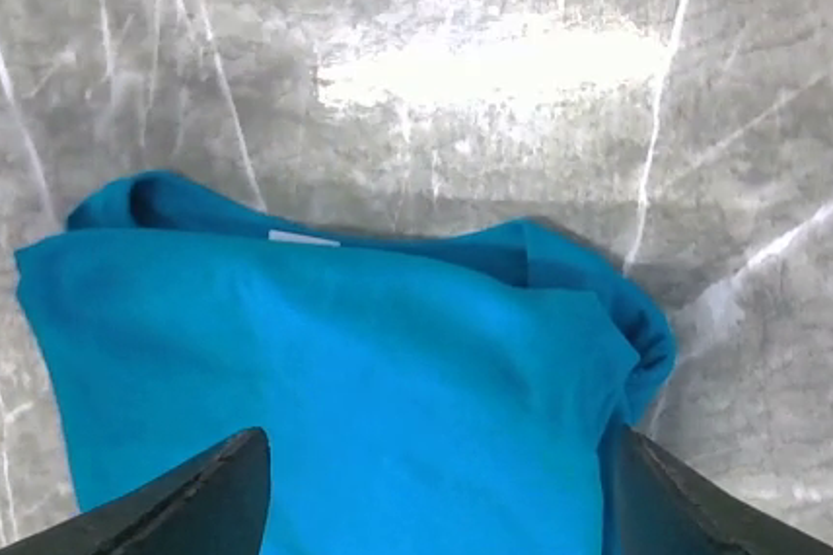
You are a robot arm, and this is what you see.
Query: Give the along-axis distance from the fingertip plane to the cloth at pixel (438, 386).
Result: 4.5 centimetres
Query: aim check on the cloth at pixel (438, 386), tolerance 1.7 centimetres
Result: no
